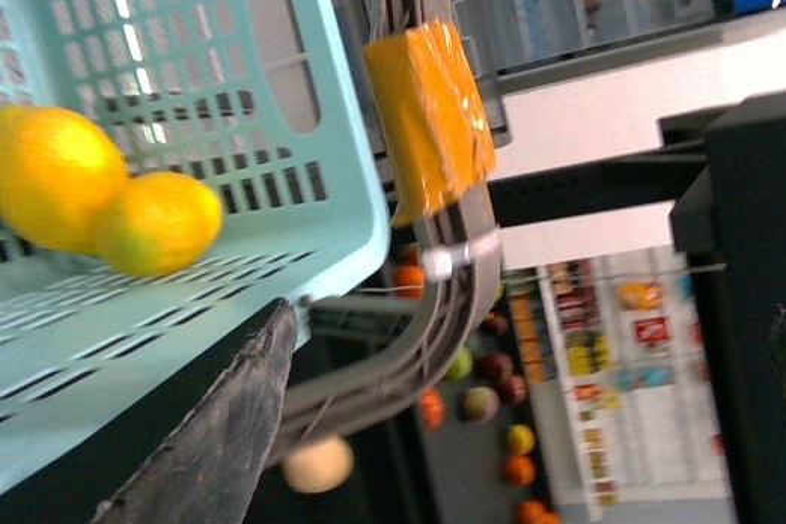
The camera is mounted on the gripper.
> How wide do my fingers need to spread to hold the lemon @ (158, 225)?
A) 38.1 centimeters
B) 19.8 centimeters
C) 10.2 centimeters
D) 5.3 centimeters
D) 5.3 centimeters
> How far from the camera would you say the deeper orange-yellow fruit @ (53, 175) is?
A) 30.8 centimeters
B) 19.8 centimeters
A) 30.8 centimeters
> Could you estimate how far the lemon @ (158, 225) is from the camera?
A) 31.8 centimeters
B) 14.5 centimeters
A) 31.8 centimeters
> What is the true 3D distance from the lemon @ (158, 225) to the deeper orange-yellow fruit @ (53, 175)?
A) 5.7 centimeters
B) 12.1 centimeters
A) 5.7 centimeters
